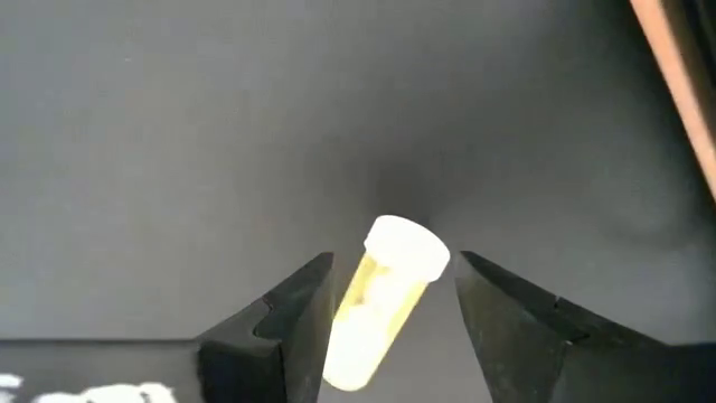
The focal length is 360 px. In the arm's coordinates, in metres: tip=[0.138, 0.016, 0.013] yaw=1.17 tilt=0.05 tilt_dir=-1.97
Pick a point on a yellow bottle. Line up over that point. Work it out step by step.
Yellow bottle: pixel (380, 297)
Going straight down, the gripper lands at: (394, 258)
Gap right in the image ≈ -0.003 m
Gap up in the image ≈ -0.013 m
Image right, in the arm's axes = (cos(yaw), sin(yaw)) = (cos(1.17), sin(1.17)) = (0.390, 0.921)
Image up, in the arm's axes = (-sin(yaw), cos(yaw)) = (-0.921, 0.390)
Move = gap right × image right + gap up × image up = -0.003 × (0.390, 0.921) + (-0.013) × (-0.921, 0.390) = (0.011, -0.008) m
Goal = tip + move = (0.138, 0.016) + (0.011, -0.008) = (0.149, 0.008) m
Distance to move = √(0.011² + (-0.008)²) = 0.014 m
Lined up before the move (within 0.02 m)? 0.014 < 0.02, so yes
